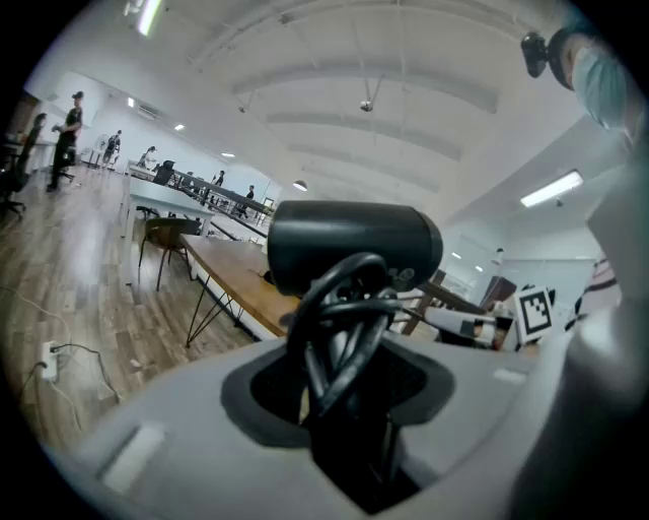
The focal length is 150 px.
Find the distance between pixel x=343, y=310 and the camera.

About 8.8 cm.

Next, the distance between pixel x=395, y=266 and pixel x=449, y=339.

About 17.4 cm.

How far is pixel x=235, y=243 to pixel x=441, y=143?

About 406.2 cm.

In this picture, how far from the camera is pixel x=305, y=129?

About 365.9 cm.

